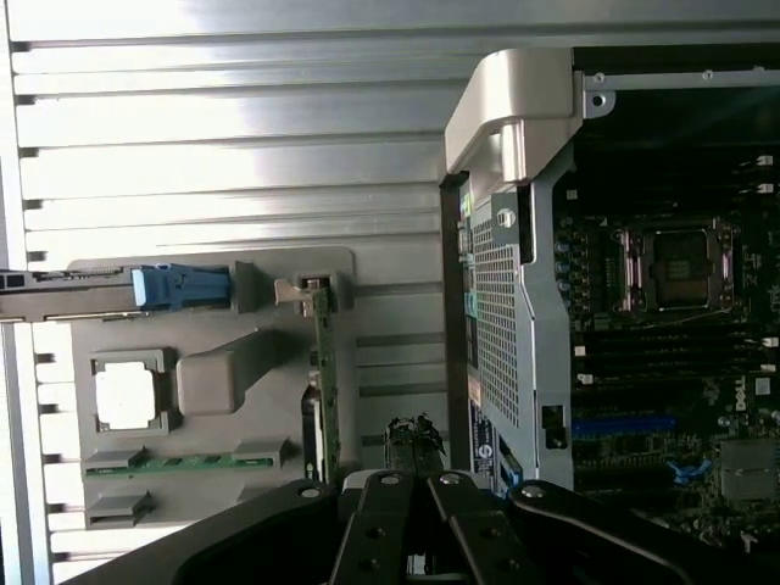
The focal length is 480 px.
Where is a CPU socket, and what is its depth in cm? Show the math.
Pixel: (678, 265)
Edge pixels: (624, 265), (731, 265)
Size in pixels = 731 − 624 = 107 px
Real size ≈ 8.5 cm
Depth = focal length × real size / size in pixels = 480 × 8.5 / 107 = 38.1 cm
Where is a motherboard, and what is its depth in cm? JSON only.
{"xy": [667, 234], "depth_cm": 36.1}
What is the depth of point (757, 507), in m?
0.375
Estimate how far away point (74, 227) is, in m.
0.370
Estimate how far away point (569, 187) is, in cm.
35.3
